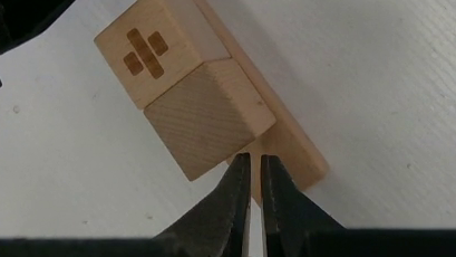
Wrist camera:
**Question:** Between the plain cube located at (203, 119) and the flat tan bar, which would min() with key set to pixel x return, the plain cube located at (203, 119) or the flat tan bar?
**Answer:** The plain cube

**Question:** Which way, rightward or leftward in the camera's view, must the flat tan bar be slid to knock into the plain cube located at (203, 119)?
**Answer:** Leftward

